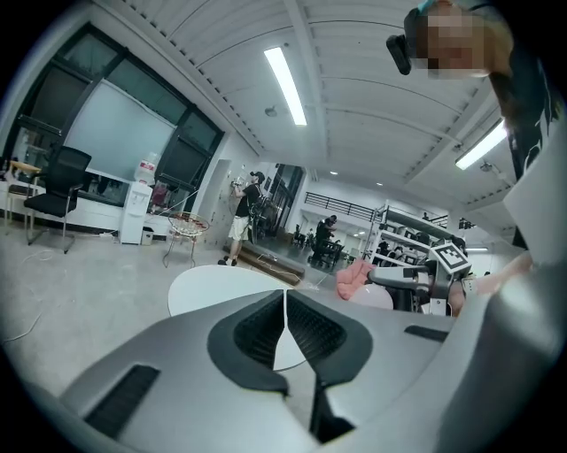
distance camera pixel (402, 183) around 2.51 metres
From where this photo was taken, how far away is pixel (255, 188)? around 2.17 metres
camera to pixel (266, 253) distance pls around 3.23 metres
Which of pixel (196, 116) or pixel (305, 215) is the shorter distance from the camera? pixel (196, 116)
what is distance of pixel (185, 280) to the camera around 0.37 metres
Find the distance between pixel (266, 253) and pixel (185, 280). around 2.91 metres
